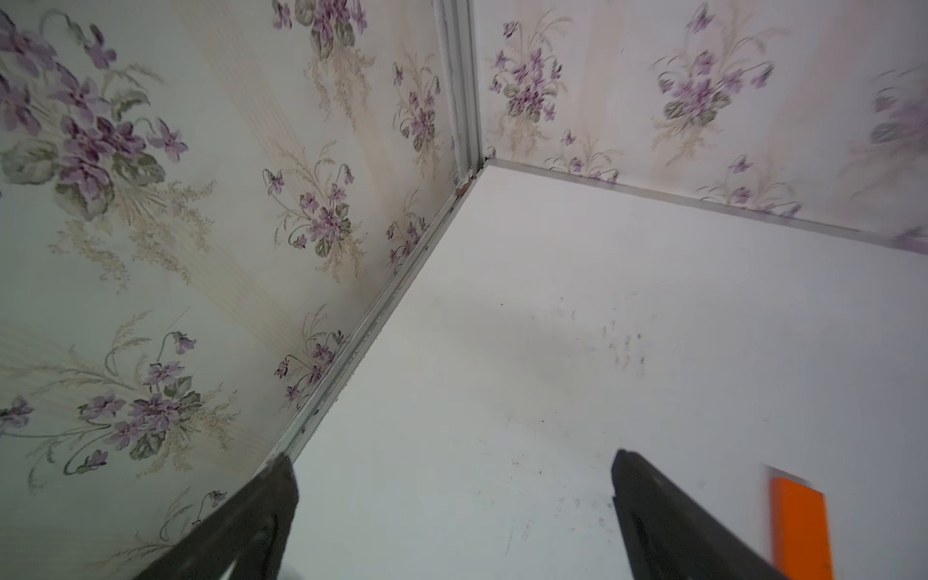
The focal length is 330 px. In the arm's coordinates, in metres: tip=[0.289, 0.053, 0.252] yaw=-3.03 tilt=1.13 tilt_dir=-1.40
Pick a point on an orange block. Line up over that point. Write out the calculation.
Orange block: at (800, 514)
Going straight down, the gripper lands at: (496, 524)
Offset right in the image ≈ 0.241 m
Offset up in the image ≈ 0.001 m
Image right, in the arm's axes = (cos(yaw), sin(yaw)) = (cos(-3.03), sin(-3.03)) = (-0.994, -0.111)
Image up, in the arm's axes = (-sin(yaw), cos(yaw)) = (0.111, -0.994)
Move = offset right · image right + offset up · image up = 0.241 · (-0.994, -0.111) + 0.001 · (0.111, -0.994) = (-0.239, -0.028) m
Goal = tip + move = (0.289, 0.053) + (-0.239, -0.028) = (0.050, 0.025) m
Distance to move = √((-0.239)² + (-0.028)²) = 0.241 m
Already lined up (within 0.02 m)? 0.241 ≥ 0.02, so no
